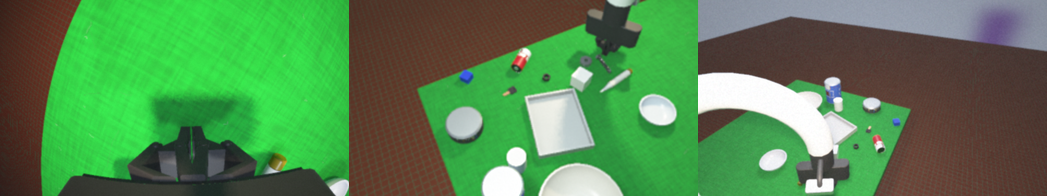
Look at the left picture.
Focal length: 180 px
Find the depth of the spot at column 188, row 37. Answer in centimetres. Close to 12.0 centimetres.
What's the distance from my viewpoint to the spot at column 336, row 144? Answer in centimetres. 14.1 centimetres.
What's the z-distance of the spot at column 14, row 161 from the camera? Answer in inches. It's roughly 51.8 inches from the lens.
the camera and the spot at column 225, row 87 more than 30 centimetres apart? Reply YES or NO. NO.
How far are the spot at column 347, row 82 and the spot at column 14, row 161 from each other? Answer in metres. roughly 2.430 metres
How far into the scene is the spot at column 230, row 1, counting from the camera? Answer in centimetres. Roughly 11.0 centimetres.
